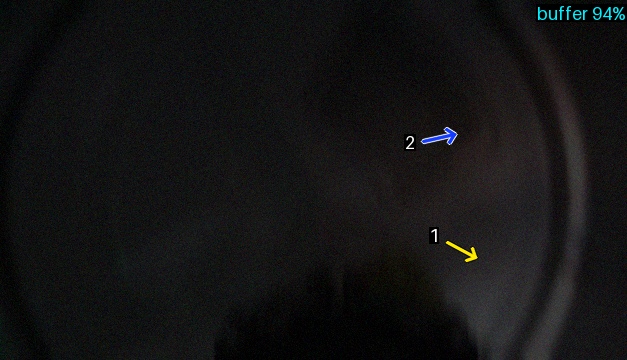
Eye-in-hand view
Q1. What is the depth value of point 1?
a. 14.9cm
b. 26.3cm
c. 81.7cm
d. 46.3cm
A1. b. 26.3cm

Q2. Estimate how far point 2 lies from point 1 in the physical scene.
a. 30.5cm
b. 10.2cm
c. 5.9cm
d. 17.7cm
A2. b. 10.2cm

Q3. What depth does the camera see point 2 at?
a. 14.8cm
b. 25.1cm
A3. b. 25.1cm

